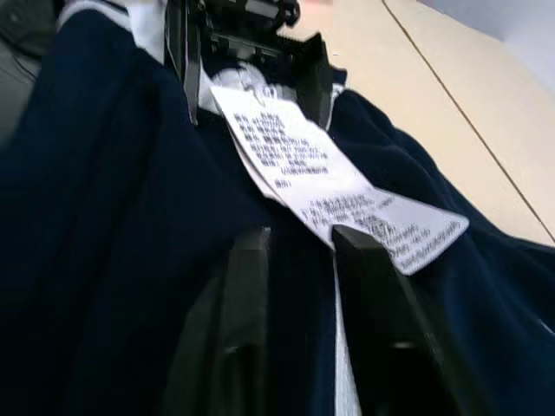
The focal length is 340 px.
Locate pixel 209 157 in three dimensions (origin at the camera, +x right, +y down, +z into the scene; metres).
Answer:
(-0.021, -0.016, 0.113)

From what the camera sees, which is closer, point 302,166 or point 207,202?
point 207,202

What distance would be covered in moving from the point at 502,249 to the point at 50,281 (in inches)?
7.22

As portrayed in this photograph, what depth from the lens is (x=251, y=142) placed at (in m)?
0.142

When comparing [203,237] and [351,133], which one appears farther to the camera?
[351,133]

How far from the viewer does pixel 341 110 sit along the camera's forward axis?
7.68 inches

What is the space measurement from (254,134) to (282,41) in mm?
102

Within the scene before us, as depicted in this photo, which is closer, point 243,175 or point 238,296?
point 238,296

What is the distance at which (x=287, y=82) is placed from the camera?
0.221 meters

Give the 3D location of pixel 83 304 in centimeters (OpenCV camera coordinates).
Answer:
(-4.8, 2.4, 8.5)

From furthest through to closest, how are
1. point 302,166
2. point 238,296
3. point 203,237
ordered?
1. point 302,166
2. point 203,237
3. point 238,296

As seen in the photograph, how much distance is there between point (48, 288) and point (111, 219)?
0.024 metres

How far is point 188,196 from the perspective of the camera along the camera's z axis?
10.3 centimetres

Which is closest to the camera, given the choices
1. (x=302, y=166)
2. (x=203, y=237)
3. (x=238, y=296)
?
(x=238, y=296)

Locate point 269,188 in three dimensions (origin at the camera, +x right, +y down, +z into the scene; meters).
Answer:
(-0.002, -0.006, 0.117)

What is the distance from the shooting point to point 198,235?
3.82 inches

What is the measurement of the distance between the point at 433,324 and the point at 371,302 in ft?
0.036

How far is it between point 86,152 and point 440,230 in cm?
12.2

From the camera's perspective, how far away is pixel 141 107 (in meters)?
0.128

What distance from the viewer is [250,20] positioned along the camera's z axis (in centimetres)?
19.4

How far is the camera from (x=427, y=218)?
0.414 ft

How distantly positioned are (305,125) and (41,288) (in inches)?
5.65

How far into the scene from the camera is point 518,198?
304mm
